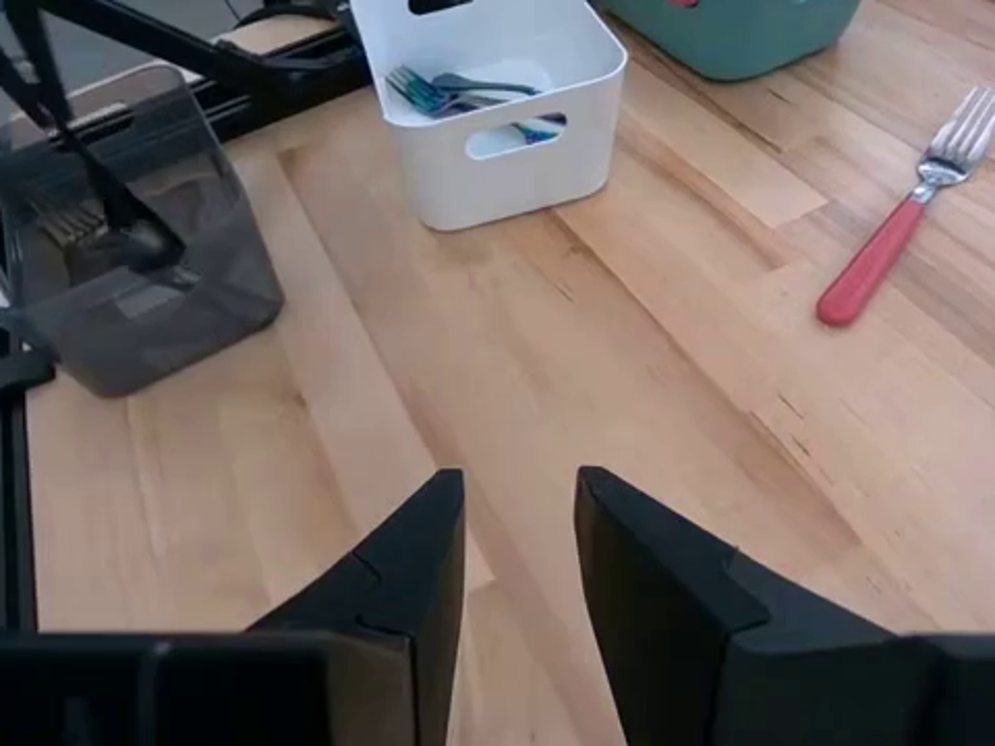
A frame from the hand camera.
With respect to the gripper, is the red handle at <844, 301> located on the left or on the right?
Going by the photo, right.
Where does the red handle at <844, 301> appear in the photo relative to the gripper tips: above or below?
The red handle at <844, 301> appears above the gripper tips in the photo.
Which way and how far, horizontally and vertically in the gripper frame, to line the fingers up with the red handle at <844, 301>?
The gripper should go 0.182 m right and 0.028 m down.
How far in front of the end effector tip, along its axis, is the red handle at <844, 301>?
Something like 0.234 m.
